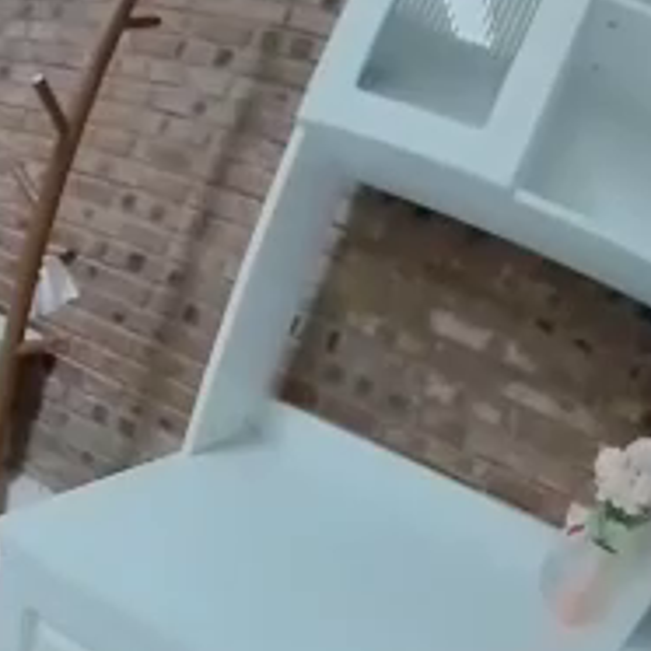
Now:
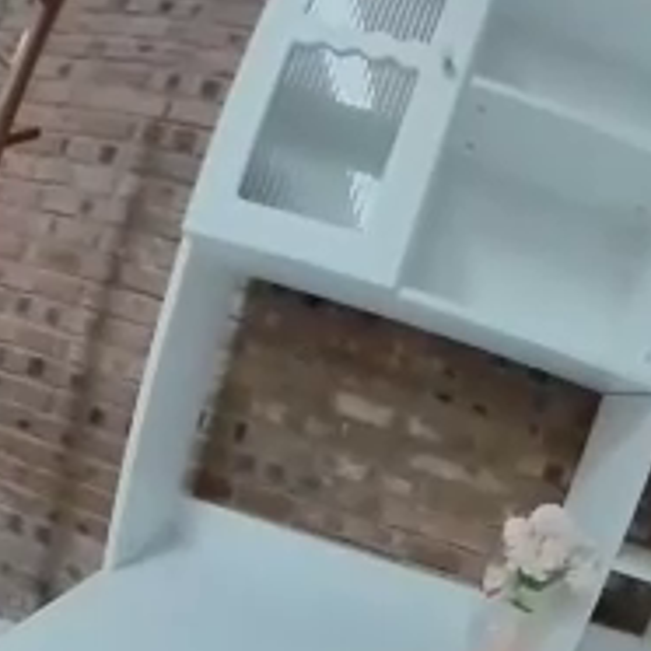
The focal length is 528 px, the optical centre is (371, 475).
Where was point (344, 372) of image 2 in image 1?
[445, 291]
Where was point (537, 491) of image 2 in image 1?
[632, 434]
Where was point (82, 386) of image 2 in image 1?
[179, 283]
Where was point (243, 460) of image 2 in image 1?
[332, 369]
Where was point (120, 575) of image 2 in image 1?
[196, 460]
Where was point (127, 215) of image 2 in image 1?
[239, 118]
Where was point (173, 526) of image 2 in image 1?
[255, 424]
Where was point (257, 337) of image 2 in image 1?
[359, 246]
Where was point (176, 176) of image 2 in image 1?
[290, 82]
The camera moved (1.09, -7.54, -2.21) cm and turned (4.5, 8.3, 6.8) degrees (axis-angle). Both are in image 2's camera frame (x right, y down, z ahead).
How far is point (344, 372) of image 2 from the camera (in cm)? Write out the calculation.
In image 1: (445, 291)
Lens distortion: too large to triangulate
Estimated depth ≈ 99.2 cm
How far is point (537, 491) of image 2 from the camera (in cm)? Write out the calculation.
In image 1: (632, 434)
Lens distortion: too large to triangulate
Estimated depth ≈ 101.6 cm
